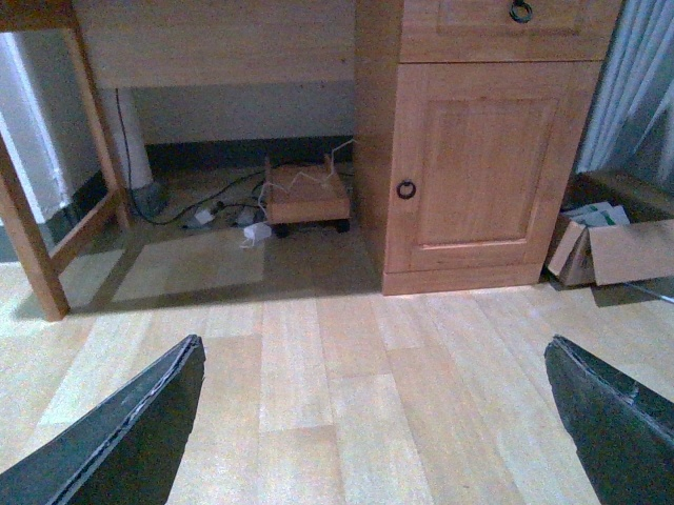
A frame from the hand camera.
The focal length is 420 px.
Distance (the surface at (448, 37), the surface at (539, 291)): 632 millimetres
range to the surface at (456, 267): 1029 millimetres
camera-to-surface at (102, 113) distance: 1203 millimetres
